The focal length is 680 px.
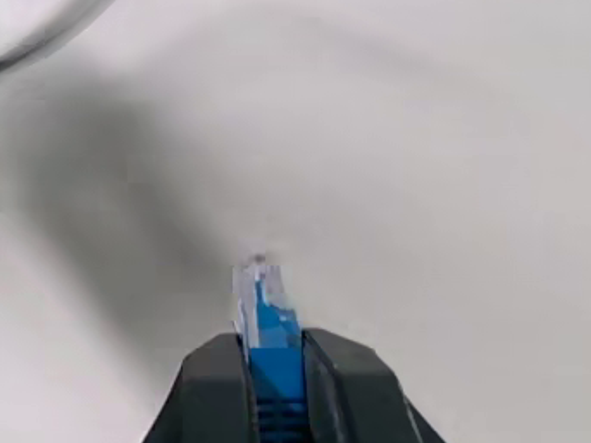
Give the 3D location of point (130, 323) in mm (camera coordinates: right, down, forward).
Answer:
(-55, 34, 221)

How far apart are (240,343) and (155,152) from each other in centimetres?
19.6

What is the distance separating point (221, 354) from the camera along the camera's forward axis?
83mm

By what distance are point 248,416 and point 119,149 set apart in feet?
0.737

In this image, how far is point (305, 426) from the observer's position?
82mm

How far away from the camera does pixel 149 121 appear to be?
28.7cm

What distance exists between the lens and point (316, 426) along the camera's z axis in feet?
0.253

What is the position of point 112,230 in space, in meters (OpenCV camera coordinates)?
(-0.069, 0.003, 0.251)

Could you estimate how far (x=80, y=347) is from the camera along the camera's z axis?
0.218 m

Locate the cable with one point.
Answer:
(267, 330)

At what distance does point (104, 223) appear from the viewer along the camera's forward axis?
0.836 ft

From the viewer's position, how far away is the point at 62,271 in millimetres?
243

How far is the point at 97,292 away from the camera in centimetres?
23.4
